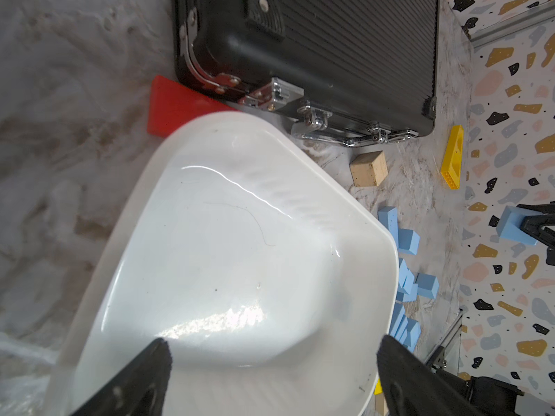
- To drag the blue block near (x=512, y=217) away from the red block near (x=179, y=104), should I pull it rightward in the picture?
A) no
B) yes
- B)
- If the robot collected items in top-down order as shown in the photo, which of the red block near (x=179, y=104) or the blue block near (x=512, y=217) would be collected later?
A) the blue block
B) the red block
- A)
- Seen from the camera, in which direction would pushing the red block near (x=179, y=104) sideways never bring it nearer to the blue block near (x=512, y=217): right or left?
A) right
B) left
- B)
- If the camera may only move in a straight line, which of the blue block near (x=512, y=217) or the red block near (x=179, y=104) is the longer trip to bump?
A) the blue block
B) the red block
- A)
